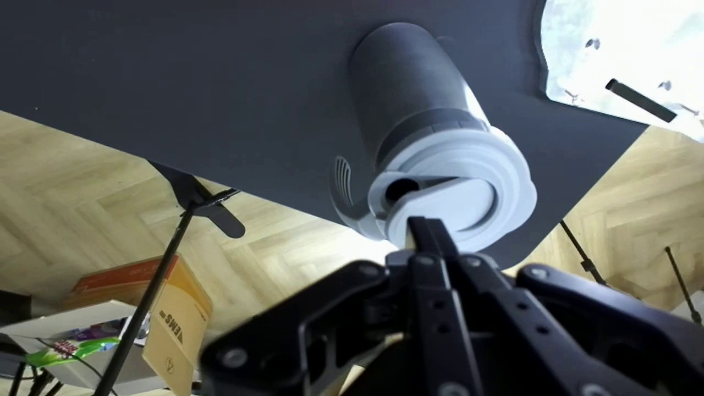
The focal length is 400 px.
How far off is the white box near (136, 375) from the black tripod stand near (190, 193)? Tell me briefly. Close to 658 mm.
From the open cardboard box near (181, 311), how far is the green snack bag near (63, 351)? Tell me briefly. Straight line: 371 mm.
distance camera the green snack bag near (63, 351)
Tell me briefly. Maybe 1334 mm.
